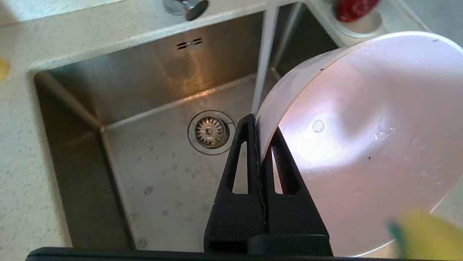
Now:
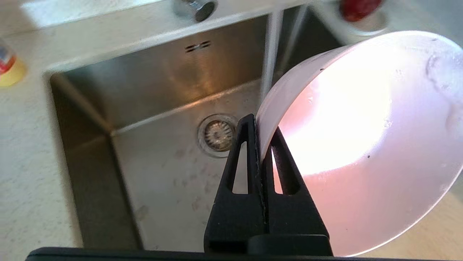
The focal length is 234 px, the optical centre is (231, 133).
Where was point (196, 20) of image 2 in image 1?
[188, 19]
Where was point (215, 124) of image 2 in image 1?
[206, 121]
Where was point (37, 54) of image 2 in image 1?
[20, 51]
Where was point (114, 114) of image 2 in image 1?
[103, 111]
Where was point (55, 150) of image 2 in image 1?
[42, 155]
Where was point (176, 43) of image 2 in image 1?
[167, 40]
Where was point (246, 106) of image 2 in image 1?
[238, 102]
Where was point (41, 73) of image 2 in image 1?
[25, 72]
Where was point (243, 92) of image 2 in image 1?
[235, 89]
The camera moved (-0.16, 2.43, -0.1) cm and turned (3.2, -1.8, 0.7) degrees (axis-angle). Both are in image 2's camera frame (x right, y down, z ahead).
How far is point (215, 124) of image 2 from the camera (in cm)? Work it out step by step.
In image 1: (206, 121)
Lens distortion: small
With the camera's turn undone = (206, 121) rotated by (-3.2, 1.8, -0.7) degrees = (213, 134)
Disparity in y = 134 - 124 = 10 px
Pixels from centre = 134 - 133 = 1 px
Depth = (focal length * move down - pixels from centre * move ahead) / disparity = (234 * 2.43 - 1 * (-0.1)) / 10 = (568.62 - (-0.1)) / 10 = 568.72 / 10 = 56.9 cm
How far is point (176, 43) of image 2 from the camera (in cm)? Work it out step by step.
In image 1: (167, 40)
Lens distortion: small
With the camera's turn undone = (167, 40) rotated by (-3.2, 1.8, -0.7) degrees = (175, 56)
Disparity in y = 56 - 43 = 13 px
Pixels from centre = 56 - 133 = -77 px
Depth = (focal length * move down - pixels from centre * move ahead) / disparity = (234 * 2.43 - (-77) * (-0.1)) / 13 = (568.62 - 7.7) / 13 = 560.92 / 13 = 43.1 cm
